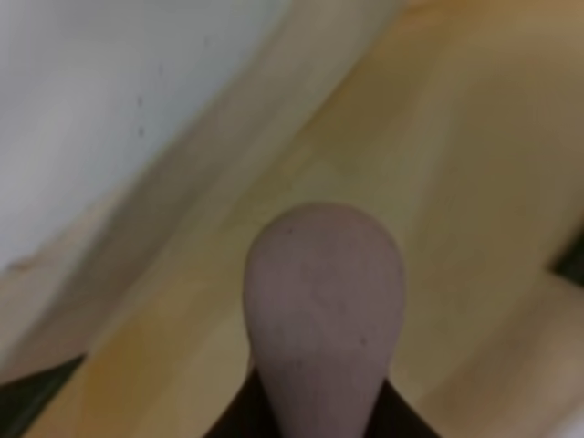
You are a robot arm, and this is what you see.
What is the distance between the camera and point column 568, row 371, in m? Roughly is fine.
Roughly 0.26 metres from the viewpoint.

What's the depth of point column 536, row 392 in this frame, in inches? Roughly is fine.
Its depth is about 10 inches.

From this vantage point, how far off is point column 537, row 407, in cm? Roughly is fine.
Approximately 26 centimetres.

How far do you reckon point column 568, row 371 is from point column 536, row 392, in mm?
About 18 millimetres, straight-line.

